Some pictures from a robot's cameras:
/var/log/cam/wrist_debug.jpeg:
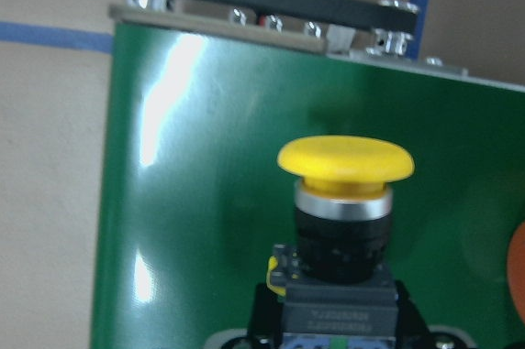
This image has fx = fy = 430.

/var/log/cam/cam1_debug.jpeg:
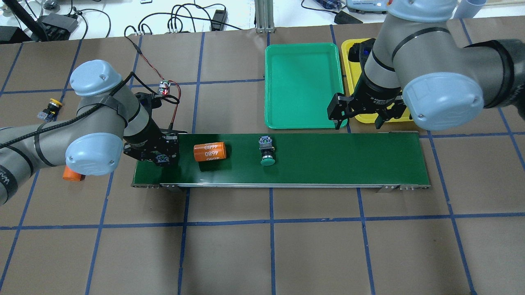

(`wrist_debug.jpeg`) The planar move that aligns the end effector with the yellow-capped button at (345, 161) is 0.2cm right and 5.9cm up.
